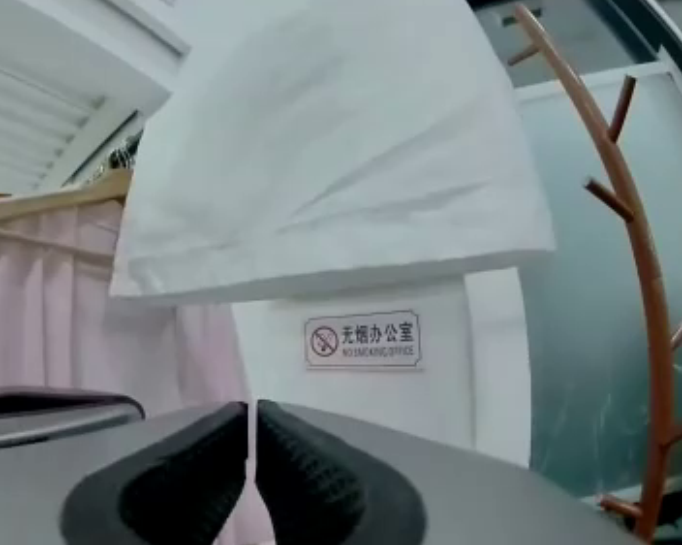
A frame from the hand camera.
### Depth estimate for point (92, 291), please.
28.9 centimeters

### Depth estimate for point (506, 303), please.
50.9 centimeters

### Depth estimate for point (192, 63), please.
108.7 centimeters

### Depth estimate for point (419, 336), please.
57.8 centimeters

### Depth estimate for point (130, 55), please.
88.7 centimeters

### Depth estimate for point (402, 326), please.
59.3 centimeters

